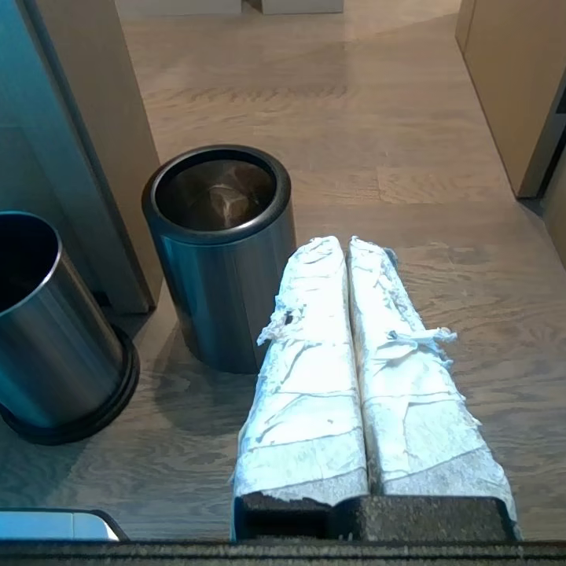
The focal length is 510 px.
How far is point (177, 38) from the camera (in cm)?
169.2
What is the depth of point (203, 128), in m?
1.357
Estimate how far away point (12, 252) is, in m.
0.749
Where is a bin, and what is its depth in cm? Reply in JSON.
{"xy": [218, 215], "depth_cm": 78.3}
